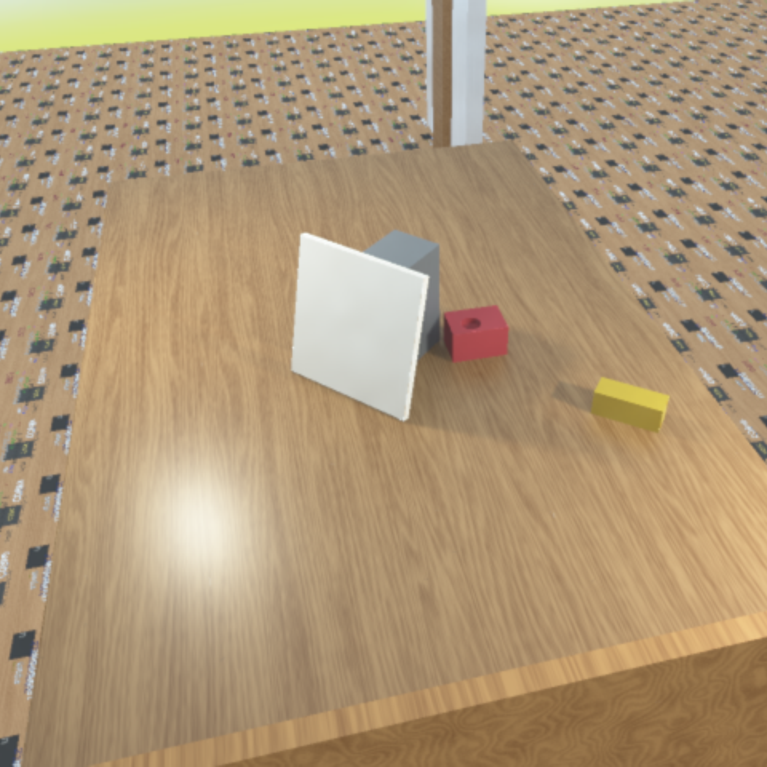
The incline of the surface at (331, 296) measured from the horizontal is 75 degrees.
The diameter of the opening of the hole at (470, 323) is 25 mm.
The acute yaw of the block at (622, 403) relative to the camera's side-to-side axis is 29 degrees.
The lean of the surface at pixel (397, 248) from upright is 90 degrees.
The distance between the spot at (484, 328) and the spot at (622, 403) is 196 mm.
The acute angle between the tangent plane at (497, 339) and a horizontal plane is 90 degrees.
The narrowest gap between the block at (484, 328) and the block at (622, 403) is 135 mm.
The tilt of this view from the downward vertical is 51 degrees.
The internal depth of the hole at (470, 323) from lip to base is 9 mm.
